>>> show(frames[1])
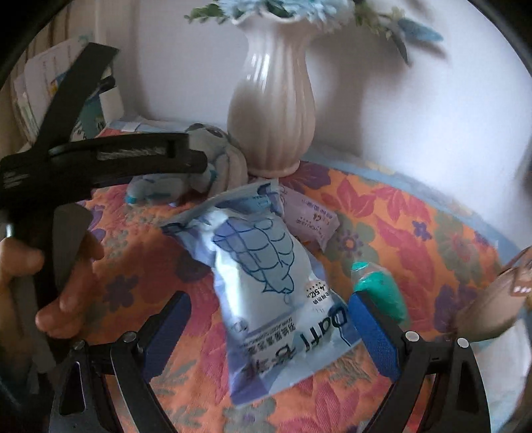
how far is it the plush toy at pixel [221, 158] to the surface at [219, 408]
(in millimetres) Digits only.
193
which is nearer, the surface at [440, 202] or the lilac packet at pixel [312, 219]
lilac packet at pixel [312, 219]
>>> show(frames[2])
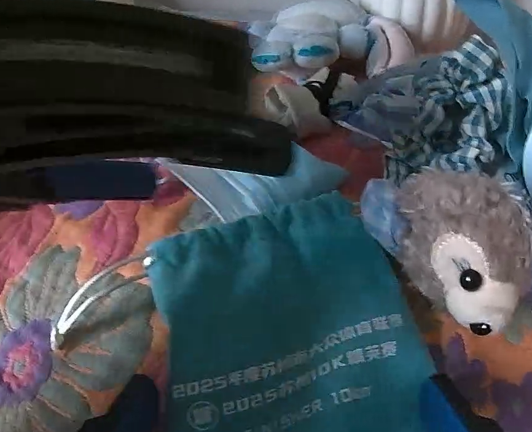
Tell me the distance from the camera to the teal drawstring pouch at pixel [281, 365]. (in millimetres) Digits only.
116
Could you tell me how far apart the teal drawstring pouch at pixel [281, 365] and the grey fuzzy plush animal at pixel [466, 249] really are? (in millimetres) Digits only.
68
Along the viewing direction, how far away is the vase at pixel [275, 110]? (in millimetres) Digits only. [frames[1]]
152
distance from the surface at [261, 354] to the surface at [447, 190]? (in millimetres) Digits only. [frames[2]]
77
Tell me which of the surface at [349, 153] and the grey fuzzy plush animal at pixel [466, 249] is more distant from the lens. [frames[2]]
surface at [349, 153]
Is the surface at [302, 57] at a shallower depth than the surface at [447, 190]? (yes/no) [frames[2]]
no
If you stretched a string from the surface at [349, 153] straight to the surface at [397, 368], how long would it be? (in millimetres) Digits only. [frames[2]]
123
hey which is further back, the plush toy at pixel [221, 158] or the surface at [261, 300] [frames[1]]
plush toy at pixel [221, 158]
